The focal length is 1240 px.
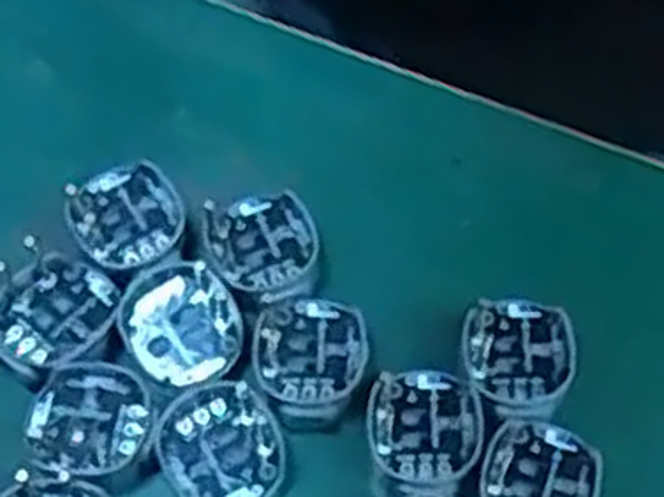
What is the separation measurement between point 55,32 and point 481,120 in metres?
0.11

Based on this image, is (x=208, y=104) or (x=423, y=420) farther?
(x=208, y=104)

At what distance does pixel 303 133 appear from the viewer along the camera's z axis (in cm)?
32.1

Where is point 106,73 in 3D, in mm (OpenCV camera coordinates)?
(-59, -46, 329)

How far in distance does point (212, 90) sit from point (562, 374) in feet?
0.39

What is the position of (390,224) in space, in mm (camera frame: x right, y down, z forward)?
(14, -6, 305)

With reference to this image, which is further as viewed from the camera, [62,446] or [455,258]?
[455,258]

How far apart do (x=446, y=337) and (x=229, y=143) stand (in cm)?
7.7

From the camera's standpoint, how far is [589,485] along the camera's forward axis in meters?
0.26

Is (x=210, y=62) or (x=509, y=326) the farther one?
(x=210, y=62)

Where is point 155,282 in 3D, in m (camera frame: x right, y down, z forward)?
(-0.040, 0.008, 0.286)

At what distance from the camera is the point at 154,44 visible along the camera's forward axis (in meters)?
0.33

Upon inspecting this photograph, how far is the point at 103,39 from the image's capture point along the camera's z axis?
0.33 metres

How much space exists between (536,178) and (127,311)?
0.348 ft

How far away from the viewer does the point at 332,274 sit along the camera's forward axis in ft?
0.98

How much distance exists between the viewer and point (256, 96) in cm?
32.7

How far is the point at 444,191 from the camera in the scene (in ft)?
1.01

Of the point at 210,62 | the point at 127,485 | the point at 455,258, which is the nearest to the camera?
the point at 127,485

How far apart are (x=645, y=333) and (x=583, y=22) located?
4.35 inches

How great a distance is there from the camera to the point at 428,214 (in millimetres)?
306

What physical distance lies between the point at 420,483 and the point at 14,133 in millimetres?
136

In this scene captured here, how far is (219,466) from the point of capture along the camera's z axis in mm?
269

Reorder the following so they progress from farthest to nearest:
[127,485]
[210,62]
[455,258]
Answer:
[210,62] → [455,258] → [127,485]
